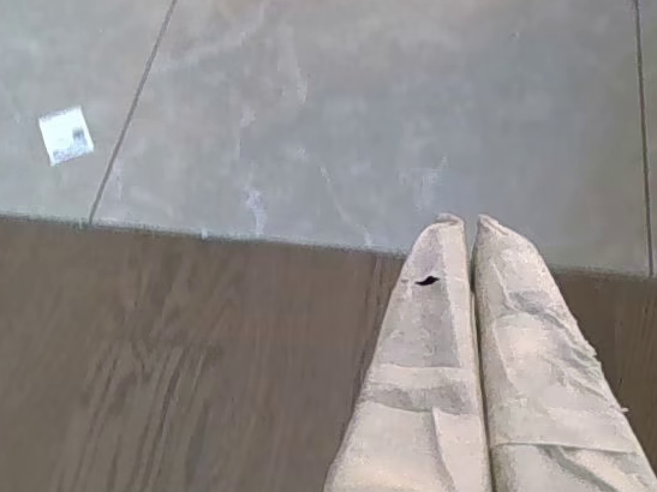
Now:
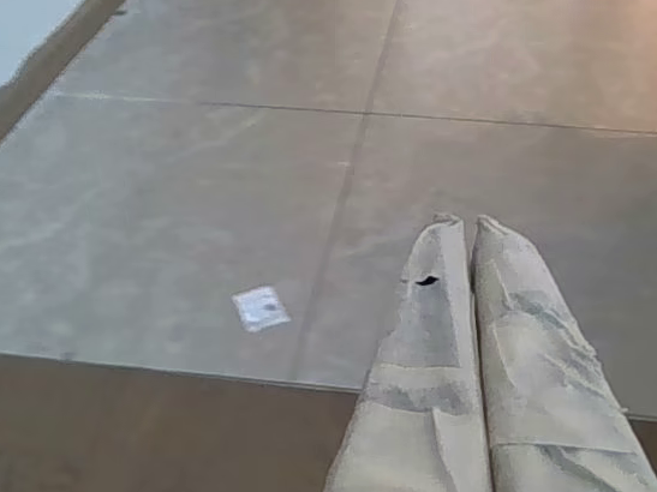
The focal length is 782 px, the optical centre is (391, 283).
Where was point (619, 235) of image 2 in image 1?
[487, 41]
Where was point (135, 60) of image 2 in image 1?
out of view
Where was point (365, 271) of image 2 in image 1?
[190, 88]
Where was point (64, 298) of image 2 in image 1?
out of view
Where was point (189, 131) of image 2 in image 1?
out of view
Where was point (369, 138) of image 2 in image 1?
out of view
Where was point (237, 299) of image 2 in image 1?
[41, 124]
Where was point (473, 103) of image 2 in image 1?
out of view
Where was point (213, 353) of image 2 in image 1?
[8, 188]
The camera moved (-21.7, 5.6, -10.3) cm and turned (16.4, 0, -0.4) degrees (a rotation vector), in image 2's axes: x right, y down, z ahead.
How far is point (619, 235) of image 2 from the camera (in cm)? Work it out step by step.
Match in image 1: (487, 41)
Lens distortion: small
Corrected for the turn = (487, 41) rotated by (-16.4, 0, 0.4) degrees = (484, 273)
Shift in x = 484 - 619 = -135 px
Pixels from centre = 484 - 391 = 93 px
Depth = (focal length * move right - pixels from centre * move ahead) / shift = (782 * (-21.7) - 93 * (-10.3)) / (-135) = (-16969.4 - (-957.9)) / (-135) = -16011.5 / (-135) = 118.6 cm
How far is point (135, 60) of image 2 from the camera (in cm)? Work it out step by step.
Match in image 1: out of view, so can't triangulate
Depth ≈ 156.8 cm
